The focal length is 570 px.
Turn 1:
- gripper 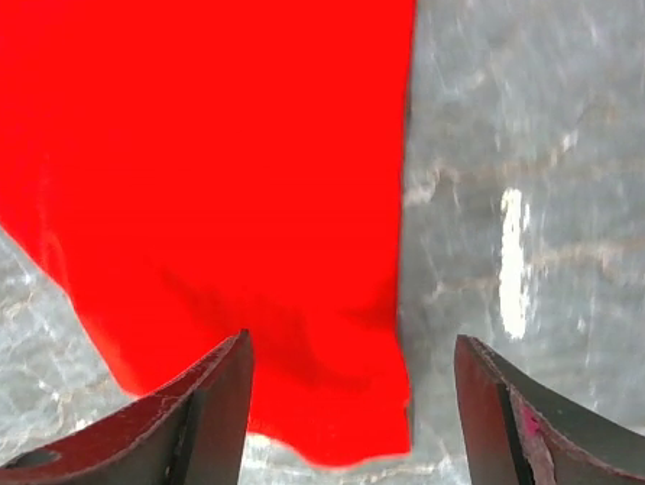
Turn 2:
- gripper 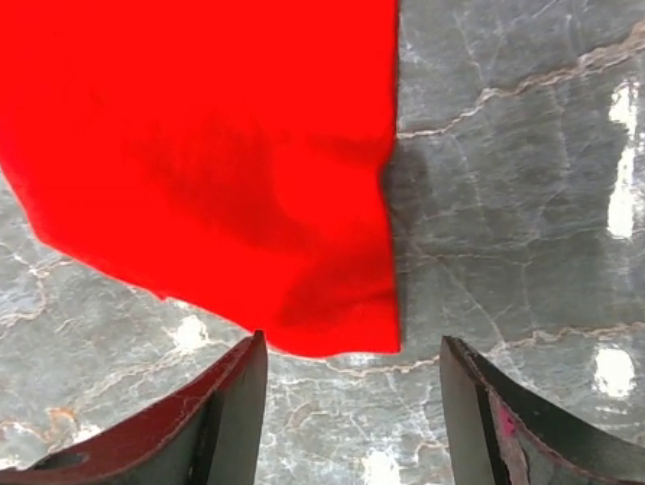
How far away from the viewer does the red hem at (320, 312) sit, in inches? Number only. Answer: 6.8
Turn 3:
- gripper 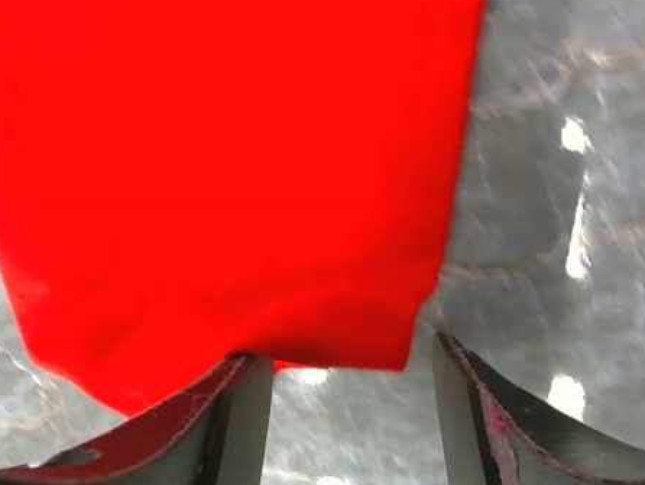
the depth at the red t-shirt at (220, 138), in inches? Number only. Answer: 5.7
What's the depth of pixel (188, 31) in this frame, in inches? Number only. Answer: 5.5
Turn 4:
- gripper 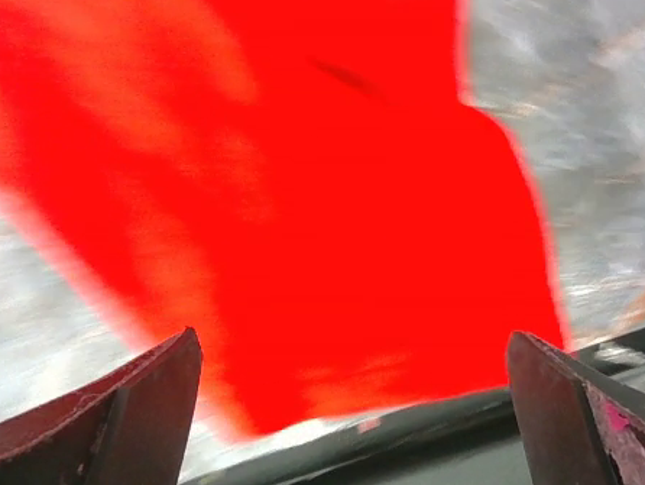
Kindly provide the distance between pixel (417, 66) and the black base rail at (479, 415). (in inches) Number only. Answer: 4.7
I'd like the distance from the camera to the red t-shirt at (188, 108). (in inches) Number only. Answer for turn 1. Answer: 8.4
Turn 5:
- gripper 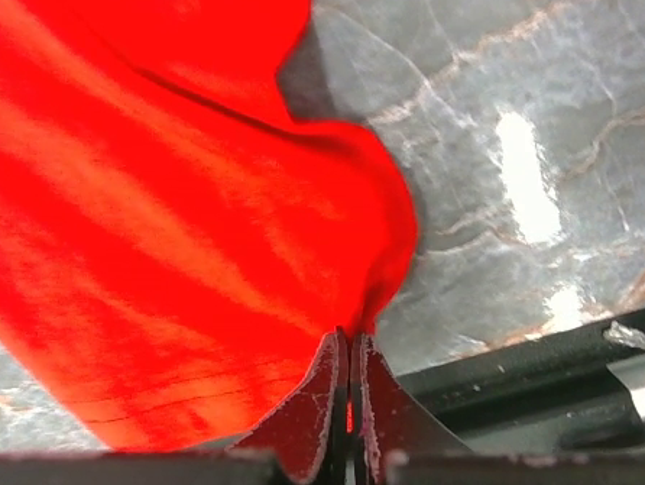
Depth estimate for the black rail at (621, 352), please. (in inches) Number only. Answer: 6.4
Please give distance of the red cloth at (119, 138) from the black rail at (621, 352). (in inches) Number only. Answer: 6.3
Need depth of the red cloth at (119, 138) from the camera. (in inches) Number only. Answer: 6.4
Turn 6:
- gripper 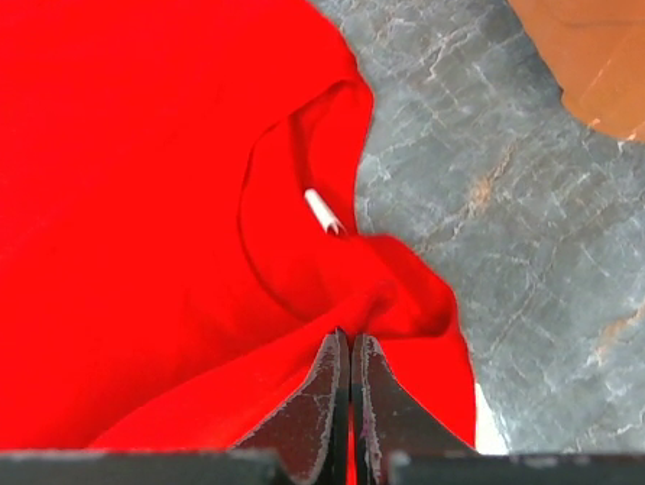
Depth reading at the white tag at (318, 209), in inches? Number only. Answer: 11.2
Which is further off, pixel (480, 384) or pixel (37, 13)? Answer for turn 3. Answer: pixel (37, 13)
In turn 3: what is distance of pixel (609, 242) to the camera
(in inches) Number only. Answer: 5.2
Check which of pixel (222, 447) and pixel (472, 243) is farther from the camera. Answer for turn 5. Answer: pixel (222, 447)
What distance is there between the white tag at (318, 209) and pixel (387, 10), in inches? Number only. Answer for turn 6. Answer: 5.1
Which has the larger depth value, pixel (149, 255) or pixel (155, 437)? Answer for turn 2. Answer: pixel (149, 255)
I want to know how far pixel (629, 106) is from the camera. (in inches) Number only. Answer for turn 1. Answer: 7.4
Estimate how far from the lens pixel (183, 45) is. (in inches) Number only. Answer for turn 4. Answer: 7.0
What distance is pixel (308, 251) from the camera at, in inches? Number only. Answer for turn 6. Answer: 11.7
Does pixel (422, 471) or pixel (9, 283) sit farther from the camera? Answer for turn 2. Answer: pixel (9, 283)
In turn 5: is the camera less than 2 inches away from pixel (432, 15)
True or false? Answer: False
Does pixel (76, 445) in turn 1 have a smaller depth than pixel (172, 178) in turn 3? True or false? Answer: True
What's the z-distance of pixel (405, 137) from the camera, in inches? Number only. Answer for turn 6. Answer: 12.3
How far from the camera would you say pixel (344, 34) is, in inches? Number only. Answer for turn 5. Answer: 5.9
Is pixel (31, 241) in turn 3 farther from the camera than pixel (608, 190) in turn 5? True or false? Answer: True
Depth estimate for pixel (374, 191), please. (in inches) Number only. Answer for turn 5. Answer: 6.0
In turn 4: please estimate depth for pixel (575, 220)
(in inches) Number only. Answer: 6.8
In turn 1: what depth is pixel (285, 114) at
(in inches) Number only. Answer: 8.1
